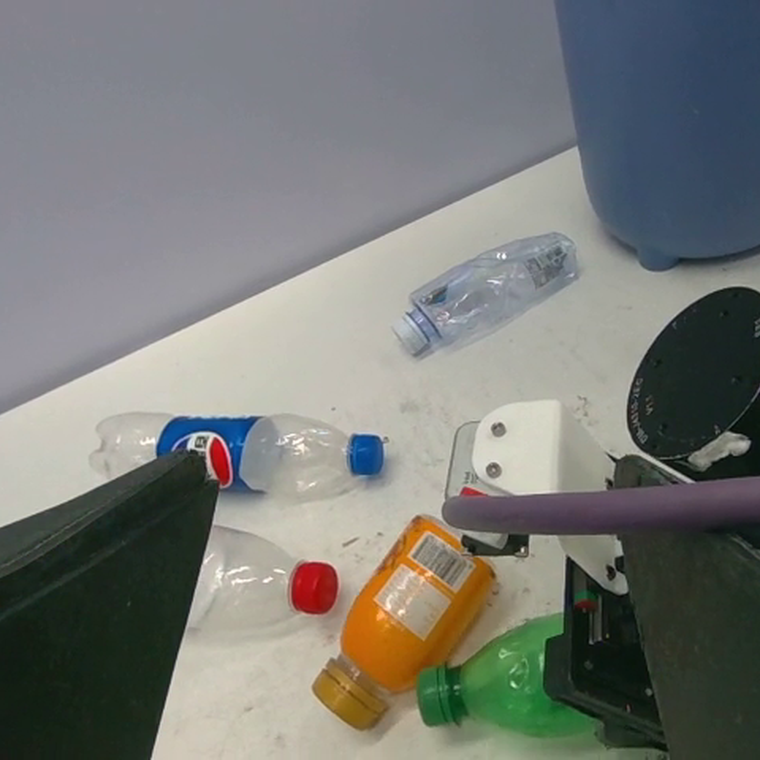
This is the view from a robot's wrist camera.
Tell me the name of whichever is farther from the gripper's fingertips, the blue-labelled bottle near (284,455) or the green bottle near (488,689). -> The blue-labelled bottle
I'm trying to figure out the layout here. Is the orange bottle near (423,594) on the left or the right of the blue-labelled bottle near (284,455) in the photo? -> Right
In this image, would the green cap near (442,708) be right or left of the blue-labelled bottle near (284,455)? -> Right
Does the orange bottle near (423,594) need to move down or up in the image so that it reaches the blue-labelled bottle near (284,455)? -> Up
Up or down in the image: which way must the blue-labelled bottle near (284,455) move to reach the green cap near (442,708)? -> Down
